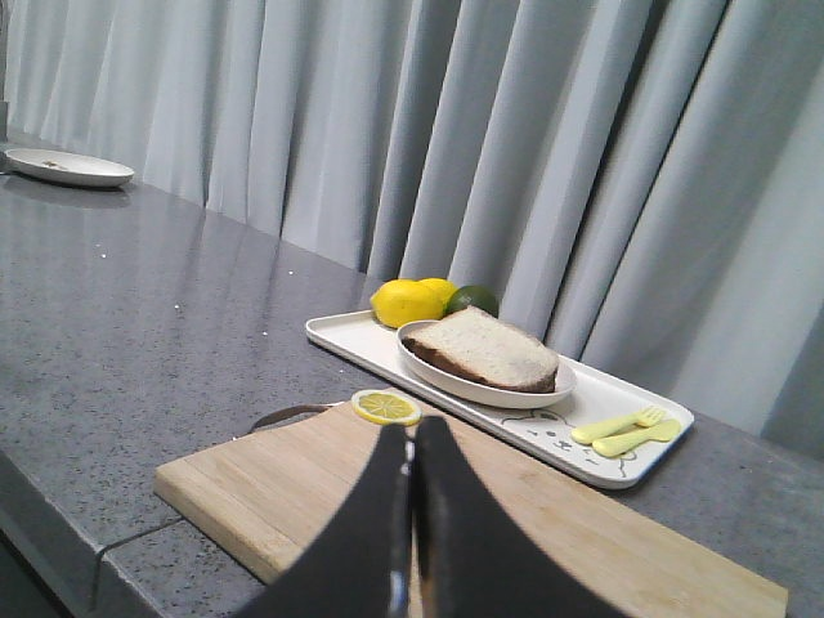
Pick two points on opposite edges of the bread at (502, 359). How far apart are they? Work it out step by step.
Actual size ≈ 14.2 cm
Endpoints: (429, 324), (554, 385)
Size in pixels = √((554 − 429)² + (385 − 324)²) = 139 px
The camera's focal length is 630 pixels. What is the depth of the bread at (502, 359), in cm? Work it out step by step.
Distance = focal length × actual size ÷ size in pixels = 630 × 14.2 ÷ 139 = 64.4 cm
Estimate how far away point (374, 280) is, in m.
1.002
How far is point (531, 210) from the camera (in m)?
0.904
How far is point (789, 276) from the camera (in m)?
0.711
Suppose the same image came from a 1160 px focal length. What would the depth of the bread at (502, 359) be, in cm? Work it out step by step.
Distance = focal length × actual size ÷ size in pixels = 1160 × 14.2 ÷ 139 = 118.5 cm
